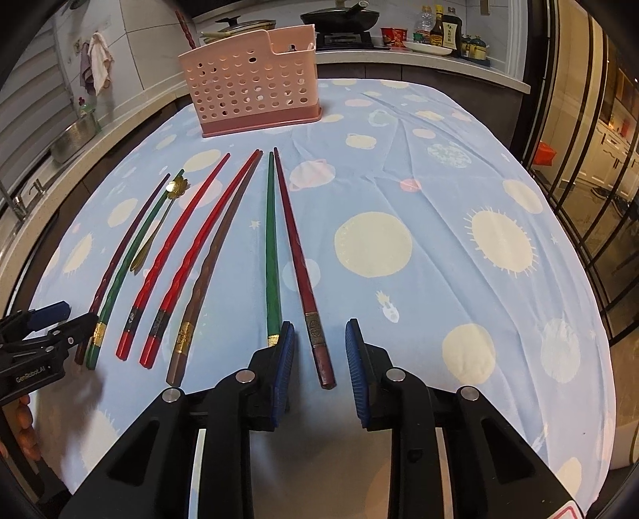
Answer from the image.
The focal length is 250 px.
- sensor-to-spot at pixel (516, 227) distance: 6.2 inches.
- the spot at pixel (341, 186) depth value: 7.7 inches.
- the spot at pixel (126, 241) distance from lens: 7.5 inches.
- range the spot at pixel (341, 186) to the spot at pixel (126, 241): 8.5 inches.
- more remote of the spot at pixel (256, 76) and the spot at pixel (200, 128): The spot at pixel (200, 128).
